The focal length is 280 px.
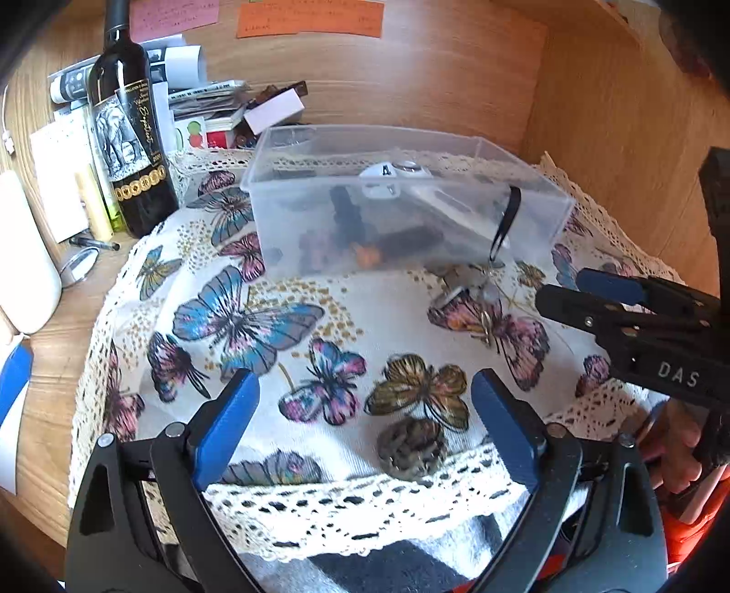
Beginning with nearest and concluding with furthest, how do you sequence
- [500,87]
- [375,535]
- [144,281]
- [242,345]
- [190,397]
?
[375,535]
[190,397]
[242,345]
[144,281]
[500,87]

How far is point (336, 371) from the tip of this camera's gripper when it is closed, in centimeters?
2.1

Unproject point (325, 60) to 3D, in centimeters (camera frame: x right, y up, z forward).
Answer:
(-5.7, 33.3, 29.3)

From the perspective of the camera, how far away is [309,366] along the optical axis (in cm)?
14.4

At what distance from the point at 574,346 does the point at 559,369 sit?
0.03 metres

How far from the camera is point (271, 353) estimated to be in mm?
146

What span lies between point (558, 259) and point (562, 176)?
23.7 centimetres

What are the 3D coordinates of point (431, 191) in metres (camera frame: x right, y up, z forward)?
(0.040, 0.062, 0.157)

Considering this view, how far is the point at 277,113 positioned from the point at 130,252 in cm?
23.1

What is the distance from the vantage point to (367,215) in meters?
0.16

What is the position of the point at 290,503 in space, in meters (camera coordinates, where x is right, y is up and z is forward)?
(-0.031, -0.086, 0.089)

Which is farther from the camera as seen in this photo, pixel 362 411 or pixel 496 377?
pixel 362 411

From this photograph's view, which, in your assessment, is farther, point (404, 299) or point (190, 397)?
point (404, 299)

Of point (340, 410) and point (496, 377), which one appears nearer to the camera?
point (496, 377)

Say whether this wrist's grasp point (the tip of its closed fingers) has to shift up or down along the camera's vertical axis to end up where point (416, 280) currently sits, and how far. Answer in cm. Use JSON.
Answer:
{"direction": "up", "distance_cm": 4.5}

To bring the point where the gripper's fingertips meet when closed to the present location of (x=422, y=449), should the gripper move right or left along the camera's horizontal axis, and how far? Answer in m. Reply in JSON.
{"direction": "right", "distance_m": 0.023}

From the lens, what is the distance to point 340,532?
83 millimetres

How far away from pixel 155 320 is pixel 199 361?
4.1 centimetres

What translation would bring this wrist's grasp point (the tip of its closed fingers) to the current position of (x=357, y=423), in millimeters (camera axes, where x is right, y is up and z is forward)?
(-3, -26, -7)

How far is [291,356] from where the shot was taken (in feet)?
0.48

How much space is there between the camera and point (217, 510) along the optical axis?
0.08 m

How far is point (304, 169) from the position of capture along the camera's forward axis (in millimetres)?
315

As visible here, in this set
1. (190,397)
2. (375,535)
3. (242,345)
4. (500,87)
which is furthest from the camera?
(500,87)

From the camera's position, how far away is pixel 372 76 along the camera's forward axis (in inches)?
12.83

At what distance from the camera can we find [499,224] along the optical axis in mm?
178

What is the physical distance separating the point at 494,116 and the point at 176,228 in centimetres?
52.3

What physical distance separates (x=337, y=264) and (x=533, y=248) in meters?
0.18
